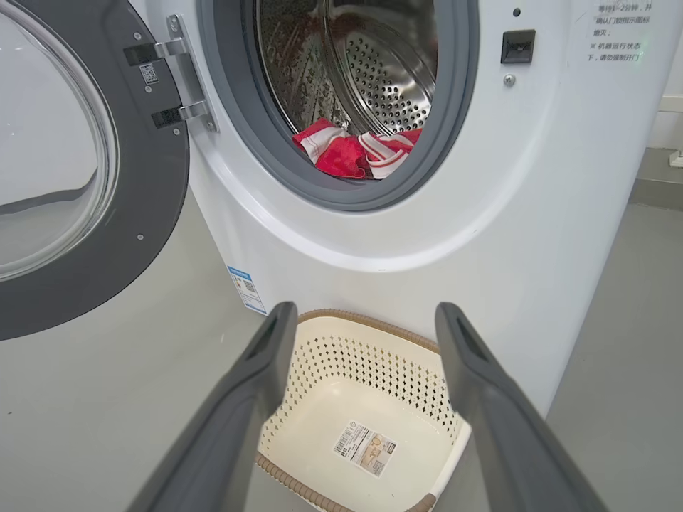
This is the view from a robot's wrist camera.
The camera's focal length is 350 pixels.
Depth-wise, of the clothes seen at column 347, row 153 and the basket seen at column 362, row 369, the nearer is the clothes.
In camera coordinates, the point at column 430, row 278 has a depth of 39.8 centimetres.
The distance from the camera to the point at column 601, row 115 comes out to 22.3 centimetres.
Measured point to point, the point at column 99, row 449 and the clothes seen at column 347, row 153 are 60.1 centimetres apart.
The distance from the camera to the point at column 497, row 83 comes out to 26.6 centimetres.
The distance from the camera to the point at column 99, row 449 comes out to 55.3 centimetres.
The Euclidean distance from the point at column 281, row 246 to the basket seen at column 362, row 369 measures 23.4 centimetres.
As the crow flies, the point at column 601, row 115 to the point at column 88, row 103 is 49.2 centimetres.
